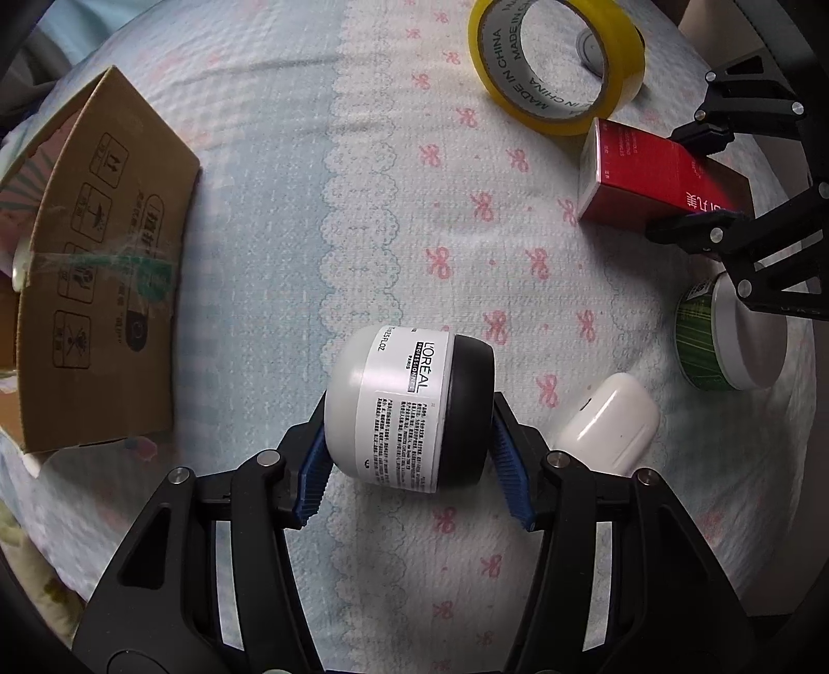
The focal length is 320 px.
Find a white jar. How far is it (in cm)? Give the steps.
Location: (410, 394)
Edges: (325, 400), (491, 417)
Size in pixels = sqrt((491 - 325)^2 + (417 - 400)^2) = 167 px
Actual size ≈ 4.6 cm
Depth = focal length * actual size / size in pixels = 320 * 4.6 / 167 = 8.8 cm
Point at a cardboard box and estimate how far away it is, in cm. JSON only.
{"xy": [637, 176], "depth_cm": 10.4}
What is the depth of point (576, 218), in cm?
14.6
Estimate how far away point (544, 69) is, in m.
0.161
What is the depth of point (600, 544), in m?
0.117
